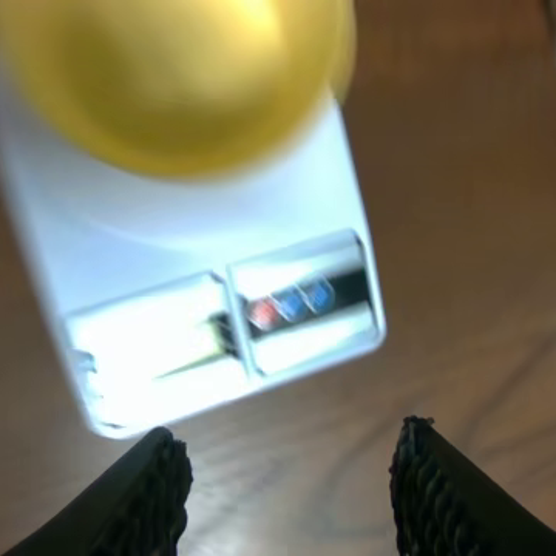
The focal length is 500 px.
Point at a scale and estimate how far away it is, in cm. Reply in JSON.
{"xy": [206, 283], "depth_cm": 22.9}
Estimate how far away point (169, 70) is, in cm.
20.0
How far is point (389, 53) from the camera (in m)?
0.274
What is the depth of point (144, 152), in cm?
18.1
